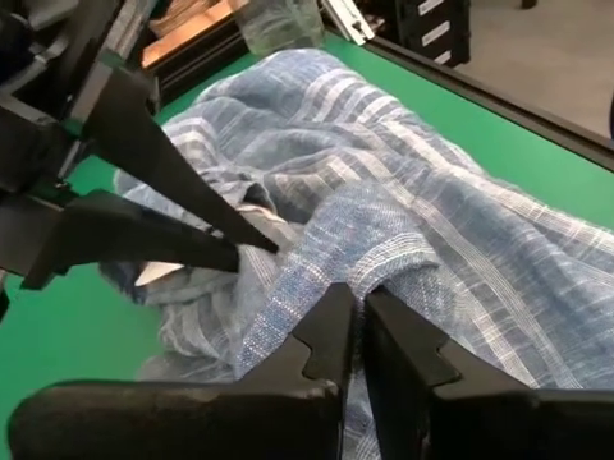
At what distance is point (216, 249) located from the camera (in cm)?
16.4

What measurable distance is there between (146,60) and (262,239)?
0.41m

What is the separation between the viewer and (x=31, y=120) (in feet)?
0.36

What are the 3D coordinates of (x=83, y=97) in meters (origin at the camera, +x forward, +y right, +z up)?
(0.119, -0.064, 0.038)

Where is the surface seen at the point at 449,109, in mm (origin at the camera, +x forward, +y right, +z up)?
(307, 106, 90)

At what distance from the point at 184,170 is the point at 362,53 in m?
0.30

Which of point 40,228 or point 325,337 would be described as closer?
point 325,337

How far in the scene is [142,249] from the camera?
0.15m

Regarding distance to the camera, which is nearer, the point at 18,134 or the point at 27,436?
the point at 27,436

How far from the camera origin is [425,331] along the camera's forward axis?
0.253 feet

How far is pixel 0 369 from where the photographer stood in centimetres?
28.6

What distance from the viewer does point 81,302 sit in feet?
0.99

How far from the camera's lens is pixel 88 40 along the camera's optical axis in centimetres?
12.5

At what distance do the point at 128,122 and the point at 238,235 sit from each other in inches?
2.26

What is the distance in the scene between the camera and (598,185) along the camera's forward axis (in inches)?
9.12

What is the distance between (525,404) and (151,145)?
12.8 centimetres

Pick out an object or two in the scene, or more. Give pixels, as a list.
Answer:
- blue-striped cloth [343, 261]

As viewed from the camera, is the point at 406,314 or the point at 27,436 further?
the point at 406,314
